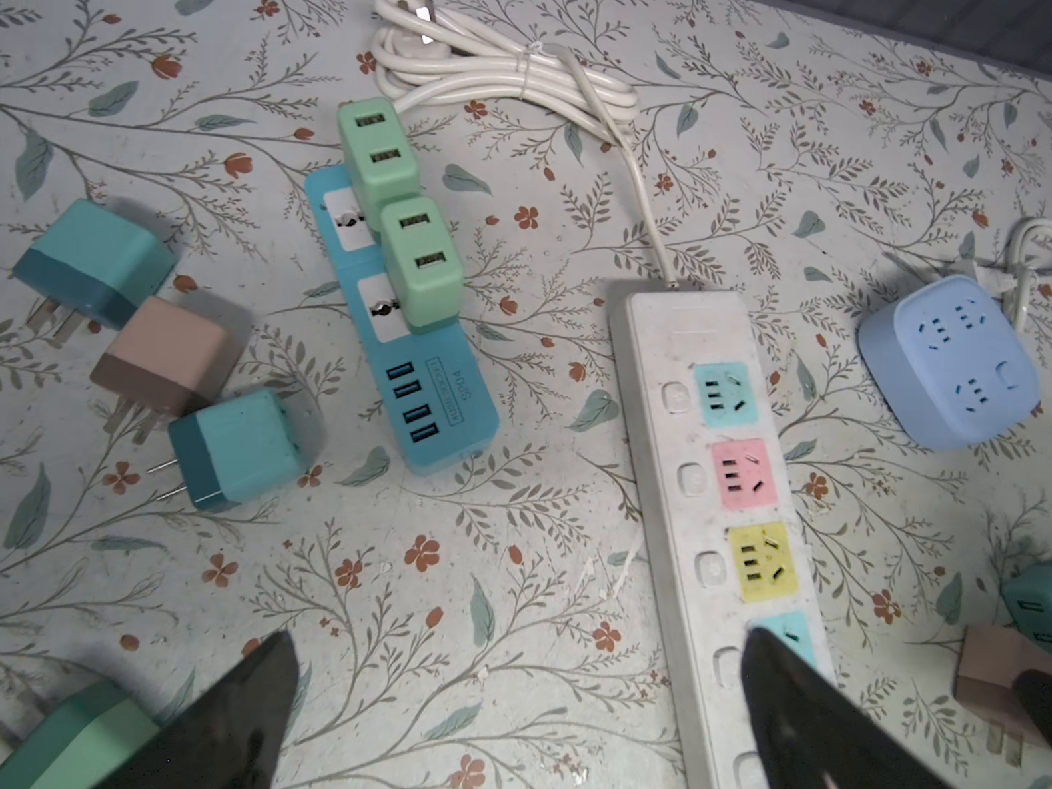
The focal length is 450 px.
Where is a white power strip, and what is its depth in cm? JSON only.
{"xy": [728, 551], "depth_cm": 23.0}
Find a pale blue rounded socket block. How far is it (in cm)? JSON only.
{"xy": [951, 364], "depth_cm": 28.9}
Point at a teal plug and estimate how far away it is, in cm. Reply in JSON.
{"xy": [98, 264], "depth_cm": 20.8}
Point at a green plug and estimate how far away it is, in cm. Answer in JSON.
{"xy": [382, 164], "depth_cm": 19.3}
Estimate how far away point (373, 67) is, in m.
0.296
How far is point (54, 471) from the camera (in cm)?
20.8
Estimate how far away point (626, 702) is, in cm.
23.1
